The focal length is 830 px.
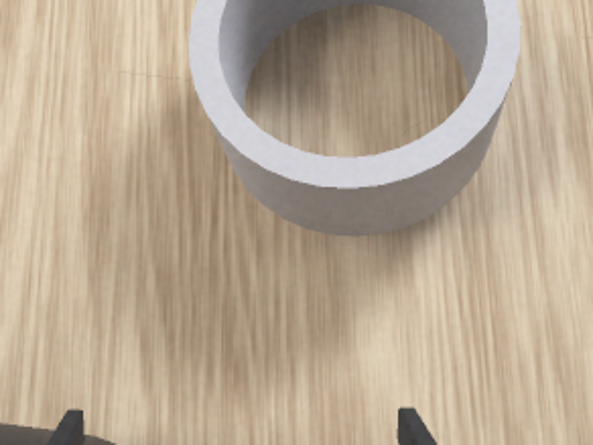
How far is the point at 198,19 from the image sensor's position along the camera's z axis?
0.243 meters

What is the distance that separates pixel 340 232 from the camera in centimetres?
26.7

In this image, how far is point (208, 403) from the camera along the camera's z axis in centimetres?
25.8

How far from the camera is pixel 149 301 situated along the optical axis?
0.270 m

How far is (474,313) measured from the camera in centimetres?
25.9

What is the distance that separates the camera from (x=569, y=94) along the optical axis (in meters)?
0.277

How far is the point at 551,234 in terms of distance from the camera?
0.264 m

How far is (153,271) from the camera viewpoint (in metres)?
0.273
